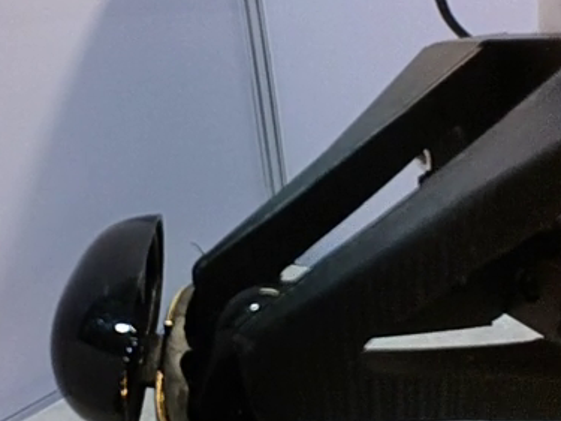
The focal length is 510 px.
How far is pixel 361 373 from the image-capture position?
0.215ft

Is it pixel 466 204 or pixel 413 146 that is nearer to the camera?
pixel 466 204

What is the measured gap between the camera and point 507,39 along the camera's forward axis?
96 mm

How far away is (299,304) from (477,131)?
0.197 feet

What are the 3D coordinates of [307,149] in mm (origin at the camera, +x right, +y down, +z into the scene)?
(50, -113, 936)

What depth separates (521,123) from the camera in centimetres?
6.7

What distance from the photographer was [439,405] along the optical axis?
0.070 m

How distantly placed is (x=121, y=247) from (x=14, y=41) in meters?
0.583

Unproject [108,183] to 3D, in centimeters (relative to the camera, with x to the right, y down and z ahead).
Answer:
(-24.0, -3.7, 68.3)

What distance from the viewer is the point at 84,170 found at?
648 mm

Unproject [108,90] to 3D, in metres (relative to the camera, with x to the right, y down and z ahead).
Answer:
(-0.238, -0.167, 0.668)

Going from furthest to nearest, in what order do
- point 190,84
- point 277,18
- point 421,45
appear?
point 277,18 > point 190,84 > point 421,45

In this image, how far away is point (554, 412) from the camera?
7.4 cm

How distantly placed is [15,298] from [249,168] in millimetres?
491

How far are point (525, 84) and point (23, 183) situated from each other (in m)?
0.605

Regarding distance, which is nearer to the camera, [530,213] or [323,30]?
[530,213]

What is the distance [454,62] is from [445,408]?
0.066 metres

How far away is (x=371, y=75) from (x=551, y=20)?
740 millimetres

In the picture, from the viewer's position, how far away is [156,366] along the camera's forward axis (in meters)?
0.077

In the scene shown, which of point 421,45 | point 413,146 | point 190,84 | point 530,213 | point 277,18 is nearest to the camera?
point 530,213

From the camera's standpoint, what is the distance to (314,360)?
64 millimetres

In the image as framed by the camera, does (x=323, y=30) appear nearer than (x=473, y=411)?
No

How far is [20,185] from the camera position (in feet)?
1.873
